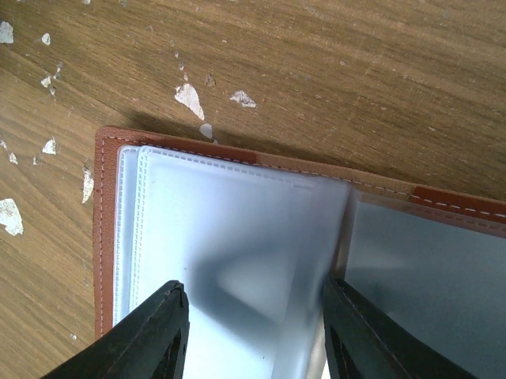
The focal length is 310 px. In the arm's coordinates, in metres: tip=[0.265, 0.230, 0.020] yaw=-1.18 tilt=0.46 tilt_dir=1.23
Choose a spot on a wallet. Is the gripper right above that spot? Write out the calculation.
Wallet: at (250, 227)
Going straight down, the gripper lands at: (259, 291)
Gap right in the image: about -0.002 m
Gap up in the image: about 0.021 m
Image right, in the arm's axes = (cos(yaw), sin(yaw)) = (cos(-1.18), sin(-1.18)) = (0.381, -0.925)
Image up, in the arm's axes = (-sin(yaw), cos(yaw)) = (0.925, 0.381)
Move = gap right * image right + gap up * image up = -0.002 * (0.381, -0.925) + 0.021 * (0.925, 0.381) = (0.019, 0.010) m
Target = tip + move = (0.265, 0.230) + (0.019, 0.010) = (0.284, 0.240) m
Length of the move = sqrt(0.019^2 + 0.010^2) = 0.021 m
Lined up (within 0.02 m)? 0.021 >= 0.02, so no
